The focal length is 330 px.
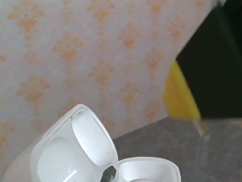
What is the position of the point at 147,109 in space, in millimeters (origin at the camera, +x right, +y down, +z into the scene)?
(62, 45, 781)

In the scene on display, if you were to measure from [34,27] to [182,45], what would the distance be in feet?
1.246

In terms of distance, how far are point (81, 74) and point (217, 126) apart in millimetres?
366

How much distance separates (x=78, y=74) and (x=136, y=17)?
169mm

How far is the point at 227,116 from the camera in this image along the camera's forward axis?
0.529 ft

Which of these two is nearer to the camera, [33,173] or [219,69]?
[33,173]

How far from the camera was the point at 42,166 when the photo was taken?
6.3 centimetres

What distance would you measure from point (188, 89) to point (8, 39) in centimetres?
41.3

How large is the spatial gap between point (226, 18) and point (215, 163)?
0.536 metres

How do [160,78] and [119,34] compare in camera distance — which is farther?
[160,78]

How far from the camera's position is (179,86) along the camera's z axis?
0.178 meters

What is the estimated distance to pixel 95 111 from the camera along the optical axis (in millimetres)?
679

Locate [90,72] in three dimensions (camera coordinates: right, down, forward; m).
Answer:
(-0.057, -0.036, 0.641)

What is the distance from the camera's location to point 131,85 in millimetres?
723

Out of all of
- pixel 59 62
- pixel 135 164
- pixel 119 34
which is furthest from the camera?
pixel 119 34

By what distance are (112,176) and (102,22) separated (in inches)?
21.95

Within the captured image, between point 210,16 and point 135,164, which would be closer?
point 135,164

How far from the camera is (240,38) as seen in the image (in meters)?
0.159

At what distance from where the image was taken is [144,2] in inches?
26.66

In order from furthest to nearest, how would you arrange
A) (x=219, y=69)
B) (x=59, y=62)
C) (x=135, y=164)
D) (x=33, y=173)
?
(x=59, y=62), (x=219, y=69), (x=135, y=164), (x=33, y=173)

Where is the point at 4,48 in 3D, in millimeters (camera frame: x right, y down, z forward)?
(-178, -65, 522)

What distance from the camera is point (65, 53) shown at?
1.946 ft

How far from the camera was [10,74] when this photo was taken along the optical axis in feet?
1.771
